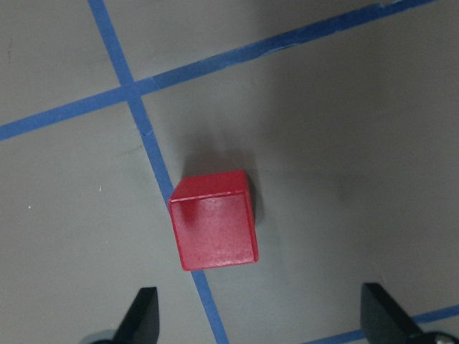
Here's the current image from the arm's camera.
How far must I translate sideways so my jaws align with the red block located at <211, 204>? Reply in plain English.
Best guess: 2.5 cm left.
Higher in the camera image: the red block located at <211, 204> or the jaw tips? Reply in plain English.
In the camera image, the red block located at <211, 204> appears higher than the jaw tips.
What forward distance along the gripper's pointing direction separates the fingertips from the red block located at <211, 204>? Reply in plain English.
About 4.2 cm along the axis.
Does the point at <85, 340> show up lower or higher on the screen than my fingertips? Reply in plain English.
The point at <85, 340> is lower in the photo.
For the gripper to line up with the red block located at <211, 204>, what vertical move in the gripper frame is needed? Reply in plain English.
Shift 3.4 cm up to line up.
